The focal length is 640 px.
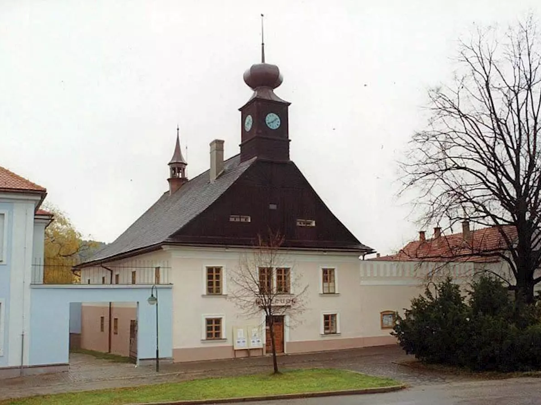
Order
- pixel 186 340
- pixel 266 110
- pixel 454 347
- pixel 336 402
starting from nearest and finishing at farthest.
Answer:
pixel 336 402 < pixel 454 347 < pixel 186 340 < pixel 266 110

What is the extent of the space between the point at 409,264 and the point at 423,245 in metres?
4.91

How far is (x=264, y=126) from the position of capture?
32.0 meters

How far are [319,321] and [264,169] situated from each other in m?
7.73

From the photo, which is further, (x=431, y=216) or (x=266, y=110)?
(x=266, y=110)

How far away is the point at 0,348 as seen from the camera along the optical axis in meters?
22.6

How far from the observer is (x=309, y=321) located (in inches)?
1178

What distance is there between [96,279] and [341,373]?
24199 mm

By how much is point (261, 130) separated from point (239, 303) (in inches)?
350

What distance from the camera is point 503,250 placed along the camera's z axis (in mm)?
27793

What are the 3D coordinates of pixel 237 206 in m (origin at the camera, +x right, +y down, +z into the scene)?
(-1.53, 0.20, 29.57)

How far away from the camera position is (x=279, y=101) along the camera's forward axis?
3266 centimetres

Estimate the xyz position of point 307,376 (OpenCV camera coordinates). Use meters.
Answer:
(1.20, 5.62, 20.65)

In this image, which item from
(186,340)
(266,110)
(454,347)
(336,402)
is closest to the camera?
(336,402)

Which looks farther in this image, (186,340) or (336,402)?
(186,340)

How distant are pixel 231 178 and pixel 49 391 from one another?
14.6 metres

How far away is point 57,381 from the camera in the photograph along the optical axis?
69.7ft

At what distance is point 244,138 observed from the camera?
3321 centimetres

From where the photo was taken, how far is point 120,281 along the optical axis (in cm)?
3459

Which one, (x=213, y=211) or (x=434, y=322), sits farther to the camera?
(x=213, y=211)

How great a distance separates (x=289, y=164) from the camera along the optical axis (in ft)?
105

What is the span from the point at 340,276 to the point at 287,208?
4.30 metres

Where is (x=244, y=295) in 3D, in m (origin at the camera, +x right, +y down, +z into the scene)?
(-1.15, 4.12, 28.31)
